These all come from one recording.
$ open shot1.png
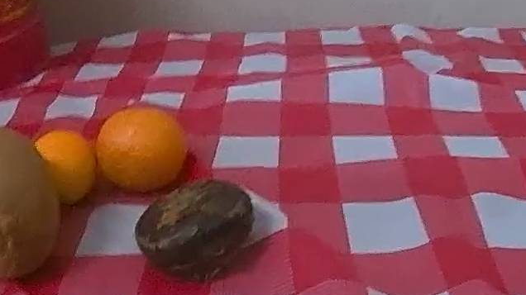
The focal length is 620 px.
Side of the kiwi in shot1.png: left.
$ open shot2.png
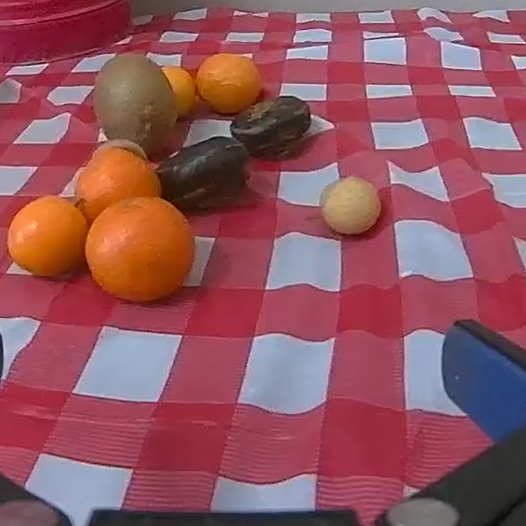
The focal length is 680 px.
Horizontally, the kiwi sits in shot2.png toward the left.
